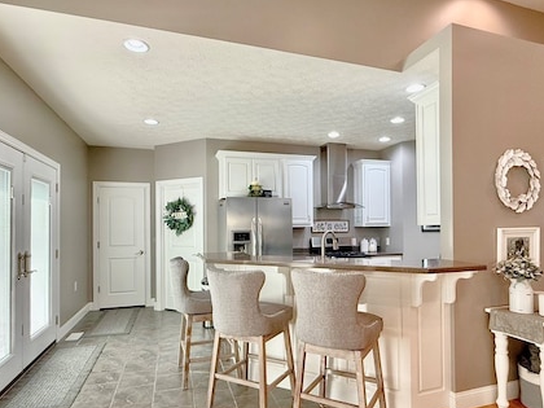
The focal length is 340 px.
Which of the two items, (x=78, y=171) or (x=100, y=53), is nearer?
(x=100, y=53)

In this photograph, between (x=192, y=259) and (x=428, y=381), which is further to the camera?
(x=192, y=259)

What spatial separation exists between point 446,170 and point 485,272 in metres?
0.82

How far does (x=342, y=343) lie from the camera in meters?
1.94

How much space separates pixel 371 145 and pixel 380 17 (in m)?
2.99

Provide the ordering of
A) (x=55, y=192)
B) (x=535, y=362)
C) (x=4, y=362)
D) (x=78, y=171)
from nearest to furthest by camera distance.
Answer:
1. (x=535, y=362)
2. (x=4, y=362)
3. (x=55, y=192)
4. (x=78, y=171)

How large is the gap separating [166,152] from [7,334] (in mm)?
3438

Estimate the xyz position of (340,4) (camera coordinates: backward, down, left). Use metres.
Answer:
(-2.95, -1.67, -0.58)

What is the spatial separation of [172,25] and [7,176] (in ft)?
6.17

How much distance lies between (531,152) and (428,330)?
5.41 feet

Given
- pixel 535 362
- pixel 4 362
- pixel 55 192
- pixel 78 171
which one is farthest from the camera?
pixel 78 171

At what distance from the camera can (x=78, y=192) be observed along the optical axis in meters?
5.05

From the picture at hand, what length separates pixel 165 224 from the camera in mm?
5557

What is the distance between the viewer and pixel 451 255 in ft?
7.81

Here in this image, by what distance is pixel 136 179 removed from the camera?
581 centimetres

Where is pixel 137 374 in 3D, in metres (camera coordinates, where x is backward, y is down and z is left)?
(-3.00, 1.55, 1.20)

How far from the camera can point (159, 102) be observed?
3.85 m

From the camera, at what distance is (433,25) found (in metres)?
3.11

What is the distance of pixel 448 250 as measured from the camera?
2408 millimetres

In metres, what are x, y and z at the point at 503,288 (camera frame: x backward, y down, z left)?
(-2.50, 0.65, -1.78)

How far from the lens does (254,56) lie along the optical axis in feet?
9.35

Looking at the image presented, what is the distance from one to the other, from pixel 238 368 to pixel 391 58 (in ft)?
9.91

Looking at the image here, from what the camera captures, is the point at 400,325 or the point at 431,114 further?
the point at 431,114
